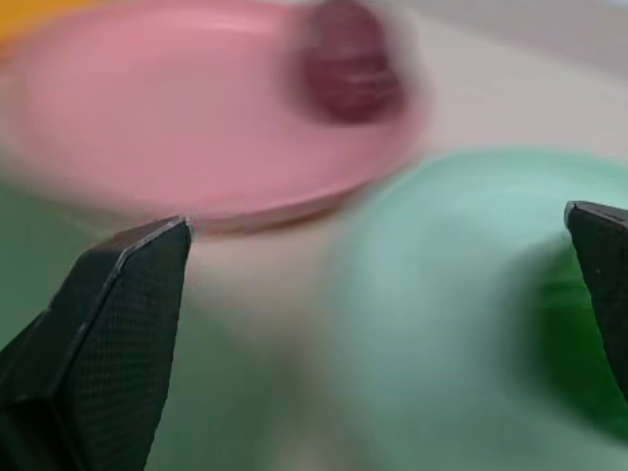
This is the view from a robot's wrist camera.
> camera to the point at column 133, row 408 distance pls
7.4 centimetres
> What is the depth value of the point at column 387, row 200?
19.6 centimetres
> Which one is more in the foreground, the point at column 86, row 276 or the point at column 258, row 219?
The point at column 86, row 276
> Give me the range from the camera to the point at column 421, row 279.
18.4 centimetres
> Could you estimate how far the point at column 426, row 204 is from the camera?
20.7 centimetres
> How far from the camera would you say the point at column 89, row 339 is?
6.3 centimetres
